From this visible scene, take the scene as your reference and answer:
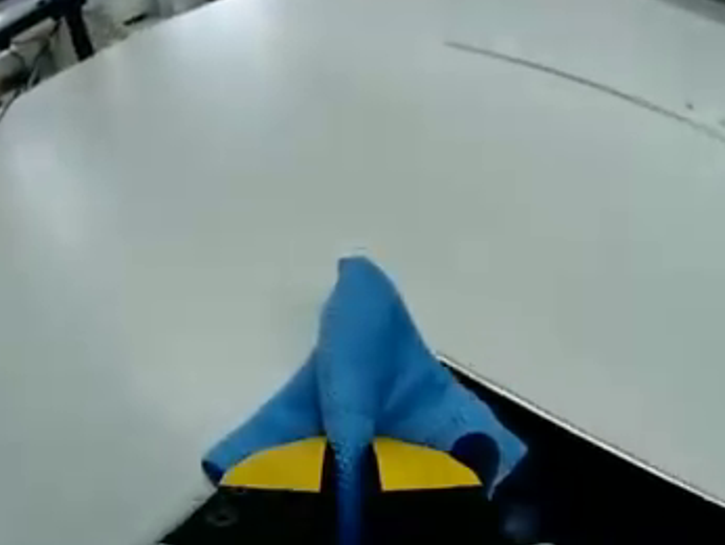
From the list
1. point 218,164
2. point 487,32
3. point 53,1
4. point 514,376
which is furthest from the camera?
point 53,1

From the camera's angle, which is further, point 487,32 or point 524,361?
point 487,32

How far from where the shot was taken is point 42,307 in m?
0.182

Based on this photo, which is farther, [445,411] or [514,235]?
[514,235]

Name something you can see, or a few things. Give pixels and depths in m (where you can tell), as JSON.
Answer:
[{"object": "mirror", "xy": [646, 537]}, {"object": "cloth", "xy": [369, 359], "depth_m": 0.119}]

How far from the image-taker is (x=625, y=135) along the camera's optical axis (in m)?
0.257

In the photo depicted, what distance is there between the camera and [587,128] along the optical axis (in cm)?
26.1

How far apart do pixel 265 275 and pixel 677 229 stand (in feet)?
0.701

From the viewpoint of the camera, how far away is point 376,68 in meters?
0.338

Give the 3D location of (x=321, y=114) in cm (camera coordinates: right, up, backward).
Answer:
(-2.7, 10.7, -28.7)

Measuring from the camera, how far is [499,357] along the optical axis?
0.156m

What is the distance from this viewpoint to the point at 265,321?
173 millimetres

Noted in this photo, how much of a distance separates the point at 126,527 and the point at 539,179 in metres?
0.248

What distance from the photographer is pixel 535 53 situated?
35.7 cm

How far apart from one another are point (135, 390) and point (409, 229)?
13.9 centimetres

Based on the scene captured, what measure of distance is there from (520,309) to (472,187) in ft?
0.259

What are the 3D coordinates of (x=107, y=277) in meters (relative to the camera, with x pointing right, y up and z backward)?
(-0.125, -0.004, -0.193)

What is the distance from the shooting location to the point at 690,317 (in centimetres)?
15.8
